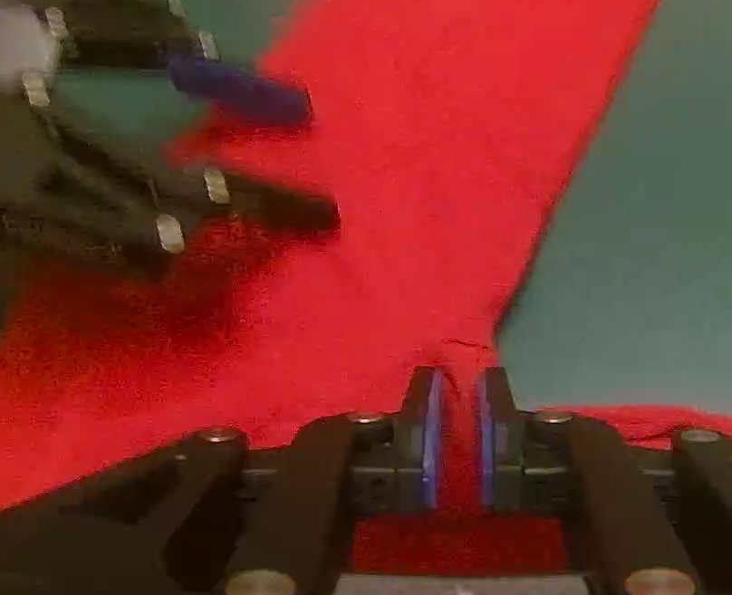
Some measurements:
Which object, the surface at column 204, row 388 or the surface at column 633, row 99, has more distance to the camera?
Answer:
Farther: the surface at column 633, row 99
Measure how much further back the surface at column 370, row 104 is relative to the surface at column 81, row 411.
Answer:
The surface at column 370, row 104 is 2.6 inches farther back.
In this image, is the surface at column 496, row 450 over 5 inches away from the camera?
Answer:
no
What is the true 3D distance from the surface at column 81, row 411 to the surface at column 370, row 104?
Answer:
Straight line: 6.4 inches.
Between the surface at column 633, row 99 and the surface at column 40, row 366, how far is it?
Answer:
Roughly 9.4 inches in a straight line.
How far off is the surface at column 40, row 366 from whoever took this picture?
Answer:
Close to 8.5 inches.
Give me the direct distance from the surface at column 496, row 350 to the surface at column 496, row 450.
Answer:
Straight line: 3.9 inches.
